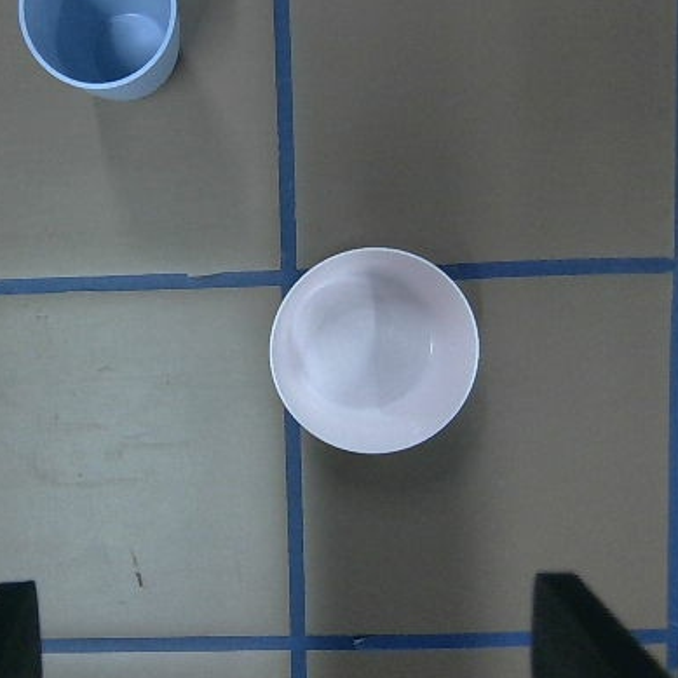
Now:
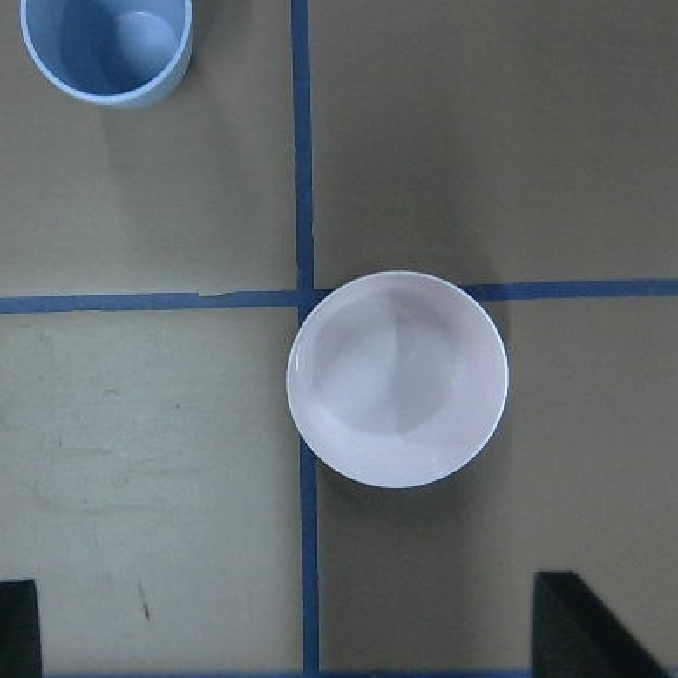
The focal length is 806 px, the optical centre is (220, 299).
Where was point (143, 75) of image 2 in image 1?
[133, 67]
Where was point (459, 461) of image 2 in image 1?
[434, 427]
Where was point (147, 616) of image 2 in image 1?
[140, 584]
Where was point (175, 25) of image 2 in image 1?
[162, 21]
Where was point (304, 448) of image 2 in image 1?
[288, 420]
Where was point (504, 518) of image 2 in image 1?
[480, 487]
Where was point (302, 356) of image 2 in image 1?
[285, 331]
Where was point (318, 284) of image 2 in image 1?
[300, 265]
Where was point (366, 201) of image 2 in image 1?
[345, 185]
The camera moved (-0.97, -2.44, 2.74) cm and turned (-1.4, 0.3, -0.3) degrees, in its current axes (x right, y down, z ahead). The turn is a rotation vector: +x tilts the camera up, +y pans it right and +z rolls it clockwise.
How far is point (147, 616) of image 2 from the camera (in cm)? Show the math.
In image 1: (140, 584)
Lens distortion: small
With the camera's turn undone = (140, 584) rotated by (1.4, -0.3, 0.3) degrees = (135, 562)
Disparity in y = 562 - 616 = -54 px
Pixels from centre = 562 - 299 = 263 px
Depth = (focal length · move down - pixels from centre · move ahead) / disparity = (806 · (-2.44) - 263 · 2.74) / (-54) = (-1966.64 - 720.62) / (-54) = -2687.26 / (-54) = 49.8 cm
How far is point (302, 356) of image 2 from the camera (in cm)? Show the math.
In image 1: (285, 331)
Lens distortion: small
With the camera's turn undone = (285, 331) rotated by (1.4, -0.3, 0.3) degrees = (281, 312)
Disparity in y = 312 - 356 = -44 px
Pixels from centre = 312 - 299 = 13 px
Depth = (focal length · move down - pixels from centre · move ahead) / disparity = (806 · (-2.44) - 13 · 2.74) / (-44) = (-1966.64 - 35.62) / (-44) = -2002.26 / (-44) = 45.5 cm
